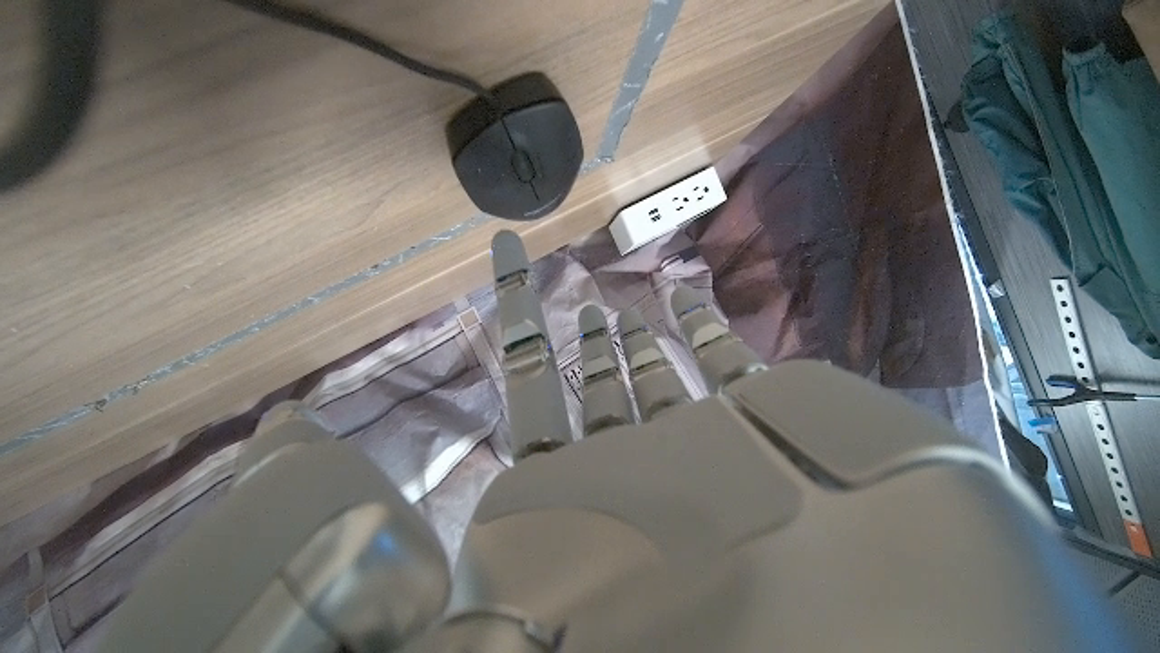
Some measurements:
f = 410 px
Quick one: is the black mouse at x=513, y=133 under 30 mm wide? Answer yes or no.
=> no
